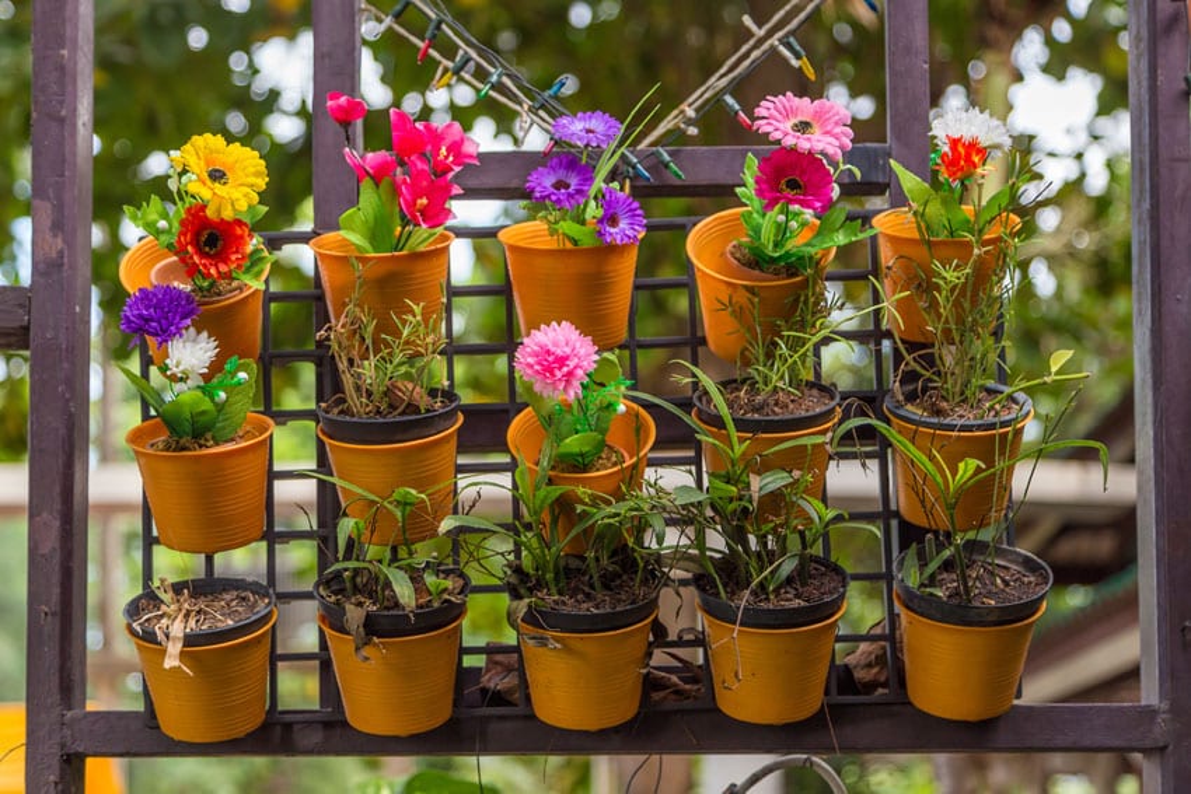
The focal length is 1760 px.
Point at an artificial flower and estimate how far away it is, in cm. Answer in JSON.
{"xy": [405, 184], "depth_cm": 144.8}
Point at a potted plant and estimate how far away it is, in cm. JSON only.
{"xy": [757, 574], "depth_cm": 144.8}
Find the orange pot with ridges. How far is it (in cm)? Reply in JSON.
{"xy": [737, 284], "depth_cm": 150.2}
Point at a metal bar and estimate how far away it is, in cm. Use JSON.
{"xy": [638, 737], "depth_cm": 152.1}
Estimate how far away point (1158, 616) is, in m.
1.53
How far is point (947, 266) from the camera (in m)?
1.50
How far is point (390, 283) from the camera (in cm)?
148.9
